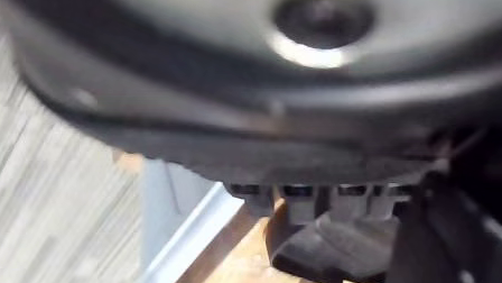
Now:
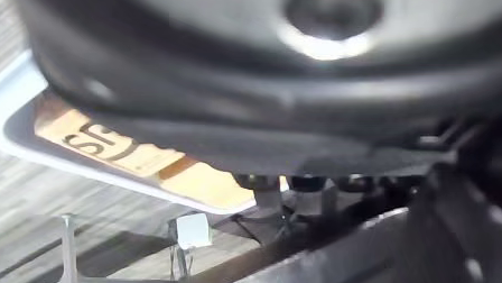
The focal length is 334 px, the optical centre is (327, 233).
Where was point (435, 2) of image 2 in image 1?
moved
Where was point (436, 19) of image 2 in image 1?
moved
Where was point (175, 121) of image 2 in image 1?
on the gripper
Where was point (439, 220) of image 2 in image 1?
on the gripper
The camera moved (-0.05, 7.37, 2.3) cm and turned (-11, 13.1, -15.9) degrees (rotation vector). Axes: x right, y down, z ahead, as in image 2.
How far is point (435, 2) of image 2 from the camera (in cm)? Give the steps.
Same point in image 1: it moved, so can't triangulate
Depth by eye ~ 3.9 cm
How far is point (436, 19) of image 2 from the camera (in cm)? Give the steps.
Same point in image 1: it moved, so can't triangulate
Depth by eye ~ 4.0 cm
